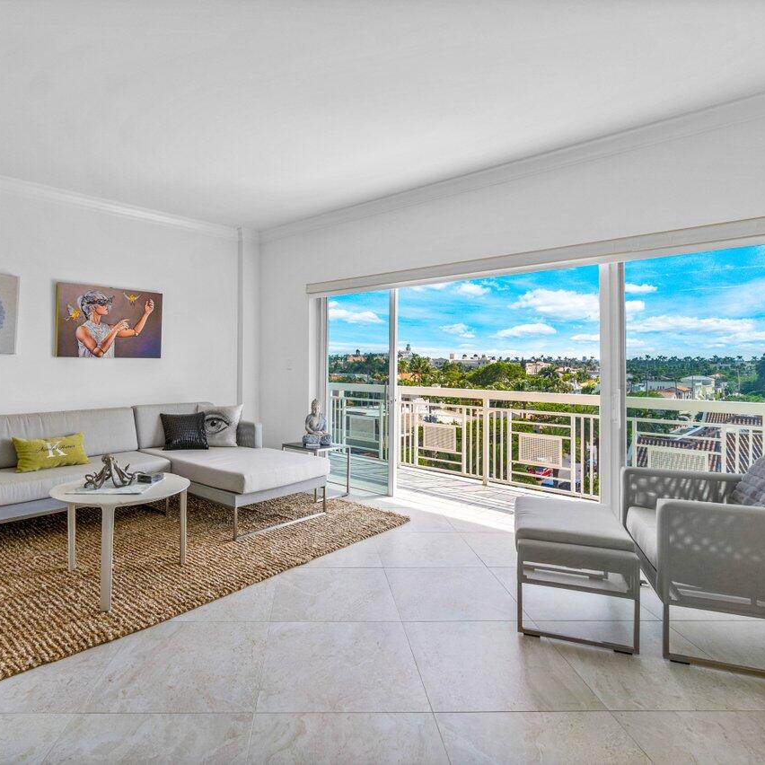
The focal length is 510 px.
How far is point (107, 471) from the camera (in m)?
2.838
